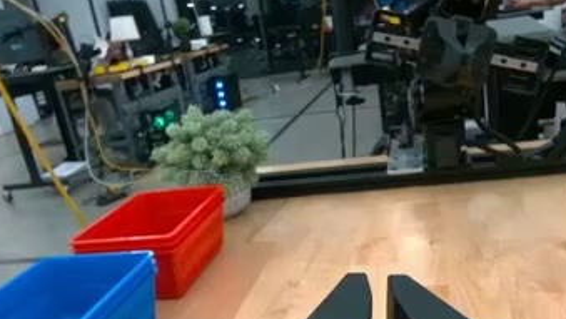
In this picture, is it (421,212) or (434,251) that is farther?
(421,212)

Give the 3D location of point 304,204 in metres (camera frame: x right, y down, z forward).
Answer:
(0.032, 0.064, 0.754)

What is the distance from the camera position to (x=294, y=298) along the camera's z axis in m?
0.50

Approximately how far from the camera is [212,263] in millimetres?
614

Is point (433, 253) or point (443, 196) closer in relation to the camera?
point (433, 253)

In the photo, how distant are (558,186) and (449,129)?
0.16m

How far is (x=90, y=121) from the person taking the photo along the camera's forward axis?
3939 mm

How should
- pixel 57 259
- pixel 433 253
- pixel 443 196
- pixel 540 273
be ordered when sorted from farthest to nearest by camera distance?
pixel 443 196
pixel 433 253
pixel 57 259
pixel 540 273

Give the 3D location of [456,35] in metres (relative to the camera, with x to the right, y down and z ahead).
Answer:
(0.170, -0.119, 0.526)

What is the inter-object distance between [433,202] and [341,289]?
1.998 feet

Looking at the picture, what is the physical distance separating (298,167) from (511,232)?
1.336ft

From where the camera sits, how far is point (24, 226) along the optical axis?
3671mm

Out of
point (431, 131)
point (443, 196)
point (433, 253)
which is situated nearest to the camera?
point (433, 253)

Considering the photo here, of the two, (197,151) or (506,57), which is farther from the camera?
(197,151)

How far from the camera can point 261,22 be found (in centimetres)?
501.8

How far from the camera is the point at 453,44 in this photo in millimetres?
510

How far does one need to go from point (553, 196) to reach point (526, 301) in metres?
0.25

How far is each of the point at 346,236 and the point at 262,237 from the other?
0.352 ft

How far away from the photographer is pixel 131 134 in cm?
406.3

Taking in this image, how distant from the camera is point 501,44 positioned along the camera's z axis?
564mm

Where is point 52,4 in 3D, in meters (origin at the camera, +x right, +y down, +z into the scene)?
(-1.929, -1.295, 4.845)

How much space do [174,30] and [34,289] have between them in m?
4.58

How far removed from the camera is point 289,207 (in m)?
0.75
